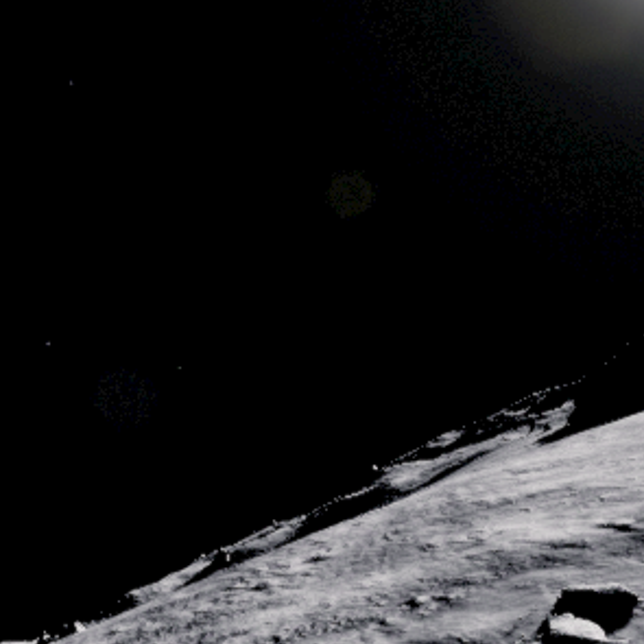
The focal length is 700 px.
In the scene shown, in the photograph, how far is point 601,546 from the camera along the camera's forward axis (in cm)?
1804

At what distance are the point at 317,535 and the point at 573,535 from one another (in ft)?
71.2

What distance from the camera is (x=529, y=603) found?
15.1 metres

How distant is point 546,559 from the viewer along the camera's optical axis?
18002 millimetres

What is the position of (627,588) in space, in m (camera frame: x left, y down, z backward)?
(-5.50, 4.89, -13.86)

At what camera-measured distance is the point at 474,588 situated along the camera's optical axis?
17.4 metres

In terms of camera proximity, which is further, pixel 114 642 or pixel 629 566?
pixel 114 642

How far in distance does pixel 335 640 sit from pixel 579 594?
5.67 metres

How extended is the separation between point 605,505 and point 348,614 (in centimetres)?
854

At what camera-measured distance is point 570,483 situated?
27472mm

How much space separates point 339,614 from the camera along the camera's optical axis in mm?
19242

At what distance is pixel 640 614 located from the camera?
1331cm

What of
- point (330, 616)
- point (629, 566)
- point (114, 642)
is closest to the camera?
point (629, 566)

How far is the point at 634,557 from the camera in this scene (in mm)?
16664

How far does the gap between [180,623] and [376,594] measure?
8.85 meters

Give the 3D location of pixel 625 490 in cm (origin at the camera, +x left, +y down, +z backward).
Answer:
(-917, 517, -2307)

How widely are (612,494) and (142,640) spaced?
16.1 metres

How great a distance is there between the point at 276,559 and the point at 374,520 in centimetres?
549

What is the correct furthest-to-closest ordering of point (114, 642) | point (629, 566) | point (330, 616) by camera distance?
1. point (114, 642)
2. point (330, 616)
3. point (629, 566)

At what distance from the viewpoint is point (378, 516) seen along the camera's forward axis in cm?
3753

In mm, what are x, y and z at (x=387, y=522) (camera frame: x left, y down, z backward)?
(-2683, 9083, -32712)

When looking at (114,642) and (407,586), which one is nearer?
(407,586)
